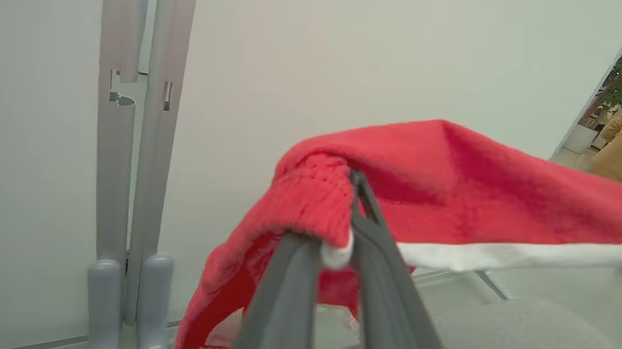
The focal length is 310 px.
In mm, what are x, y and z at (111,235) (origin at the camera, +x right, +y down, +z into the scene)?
(-270, 83, 434)

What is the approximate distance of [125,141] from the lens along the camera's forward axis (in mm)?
372

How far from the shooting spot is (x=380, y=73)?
0.458 metres

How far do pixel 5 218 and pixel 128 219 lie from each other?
0.422 ft

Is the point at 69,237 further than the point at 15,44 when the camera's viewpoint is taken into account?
Yes

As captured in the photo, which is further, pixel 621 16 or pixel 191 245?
pixel 621 16

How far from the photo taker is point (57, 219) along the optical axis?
1.285 ft

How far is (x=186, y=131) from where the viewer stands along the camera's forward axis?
392mm

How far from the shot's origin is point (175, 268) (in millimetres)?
507

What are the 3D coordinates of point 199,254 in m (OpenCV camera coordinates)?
(-0.177, 0.128, 0.510)

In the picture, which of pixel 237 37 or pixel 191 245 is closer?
pixel 237 37

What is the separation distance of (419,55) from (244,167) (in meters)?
0.320

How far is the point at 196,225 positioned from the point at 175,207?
0.046 metres

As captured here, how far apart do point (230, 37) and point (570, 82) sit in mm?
775

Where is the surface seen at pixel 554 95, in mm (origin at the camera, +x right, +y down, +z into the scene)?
(567, -185, 672)

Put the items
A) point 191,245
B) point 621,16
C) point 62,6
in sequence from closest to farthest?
point 62,6, point 191,245, point 621,16

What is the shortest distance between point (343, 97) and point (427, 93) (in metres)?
0.165

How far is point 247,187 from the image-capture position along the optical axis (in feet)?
1.553

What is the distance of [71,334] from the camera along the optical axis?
19.58 inches

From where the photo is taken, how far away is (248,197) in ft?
1.589

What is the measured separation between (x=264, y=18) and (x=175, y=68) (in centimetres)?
11.7

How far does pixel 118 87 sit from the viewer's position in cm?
34.0

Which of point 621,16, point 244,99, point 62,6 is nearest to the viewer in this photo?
point 62,6
